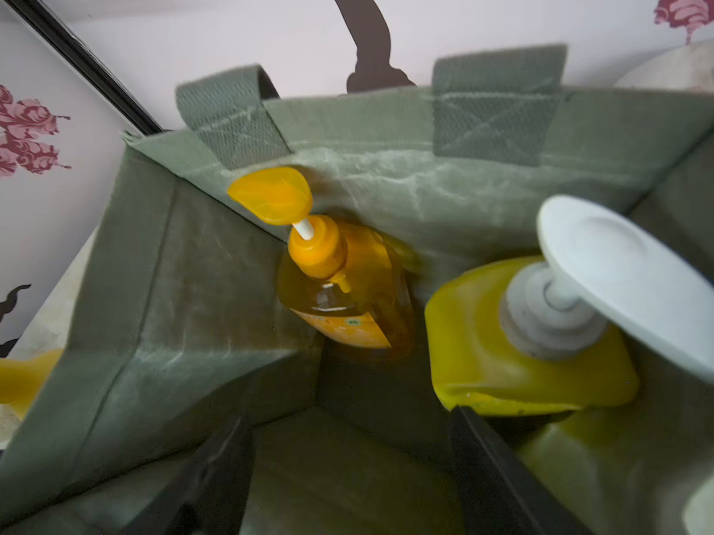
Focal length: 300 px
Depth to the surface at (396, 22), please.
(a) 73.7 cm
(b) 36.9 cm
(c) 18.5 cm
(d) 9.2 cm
b
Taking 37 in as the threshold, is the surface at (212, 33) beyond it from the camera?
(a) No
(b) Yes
a
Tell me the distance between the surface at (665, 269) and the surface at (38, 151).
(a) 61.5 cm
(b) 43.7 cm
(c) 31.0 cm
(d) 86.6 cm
d
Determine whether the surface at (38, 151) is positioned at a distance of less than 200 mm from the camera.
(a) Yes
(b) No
b
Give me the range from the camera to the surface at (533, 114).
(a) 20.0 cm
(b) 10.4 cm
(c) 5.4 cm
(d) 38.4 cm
b
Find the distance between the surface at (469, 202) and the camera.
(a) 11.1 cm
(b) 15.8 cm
b
